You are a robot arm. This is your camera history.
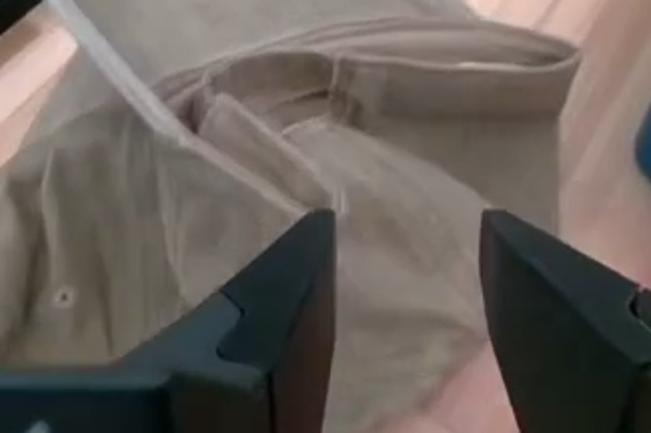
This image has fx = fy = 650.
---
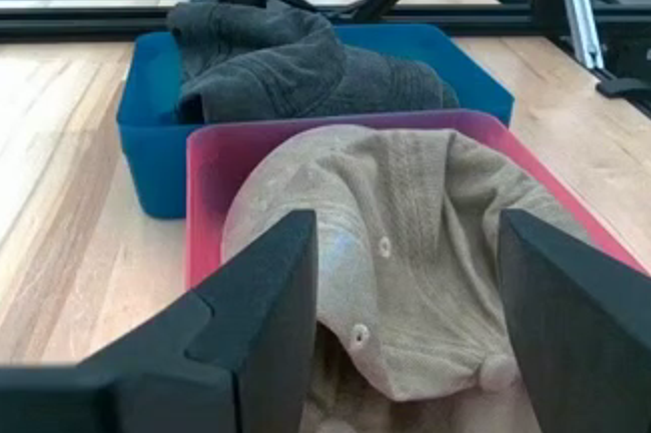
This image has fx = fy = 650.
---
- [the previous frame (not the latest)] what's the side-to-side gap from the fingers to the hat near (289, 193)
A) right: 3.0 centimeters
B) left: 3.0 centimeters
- B
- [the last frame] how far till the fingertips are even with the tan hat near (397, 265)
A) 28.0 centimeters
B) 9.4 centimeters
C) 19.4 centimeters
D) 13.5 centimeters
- D
